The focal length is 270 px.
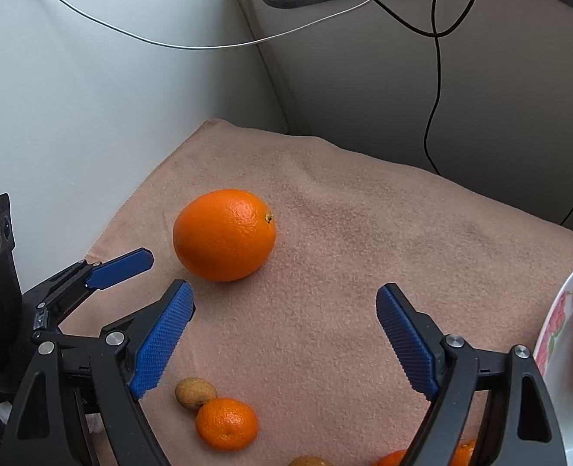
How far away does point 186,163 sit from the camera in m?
0.292

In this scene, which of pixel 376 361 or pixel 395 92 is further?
pixel 395 92

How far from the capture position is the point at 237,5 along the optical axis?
0.276 metres

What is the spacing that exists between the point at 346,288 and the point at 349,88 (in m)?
0.276

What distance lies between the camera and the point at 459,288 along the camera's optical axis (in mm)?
142

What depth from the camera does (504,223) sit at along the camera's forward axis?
150mm

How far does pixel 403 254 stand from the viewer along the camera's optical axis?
16.6cm

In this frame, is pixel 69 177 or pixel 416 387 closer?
pixel 416 387

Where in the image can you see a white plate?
[562,330]

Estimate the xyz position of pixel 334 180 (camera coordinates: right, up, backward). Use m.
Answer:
(0.040, 0.044, -0.217)

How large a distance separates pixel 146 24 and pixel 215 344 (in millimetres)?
331

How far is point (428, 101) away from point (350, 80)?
0.352ft

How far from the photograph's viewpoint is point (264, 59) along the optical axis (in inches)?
14.06

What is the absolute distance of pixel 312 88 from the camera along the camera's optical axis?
0.356 metres

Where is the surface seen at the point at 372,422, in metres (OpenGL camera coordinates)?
(0.049, -0.110, -0.119)

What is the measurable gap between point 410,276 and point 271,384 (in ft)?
0.368

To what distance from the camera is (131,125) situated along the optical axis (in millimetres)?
249

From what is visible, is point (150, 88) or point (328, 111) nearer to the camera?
point (150, 88)
